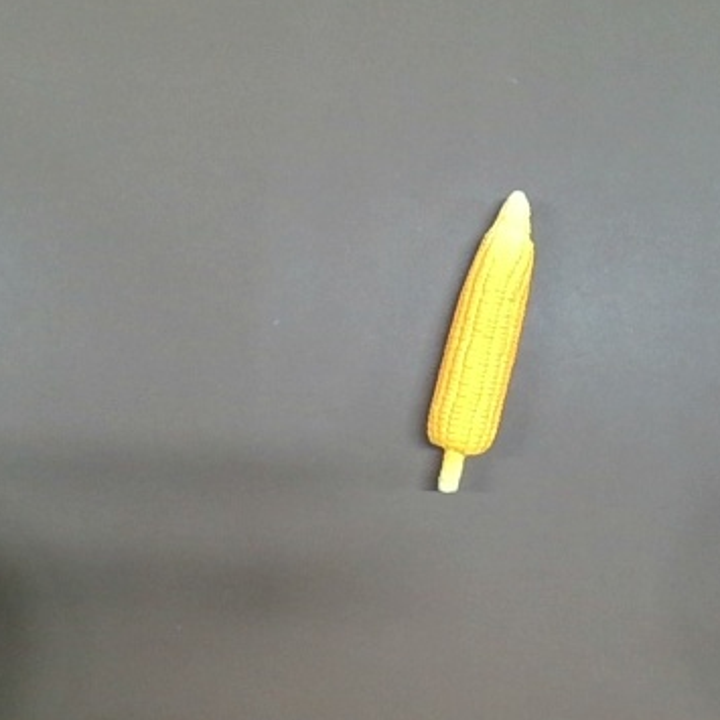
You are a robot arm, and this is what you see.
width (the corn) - 0.047 metres
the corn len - 0.214 metres
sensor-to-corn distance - 0.531 metres
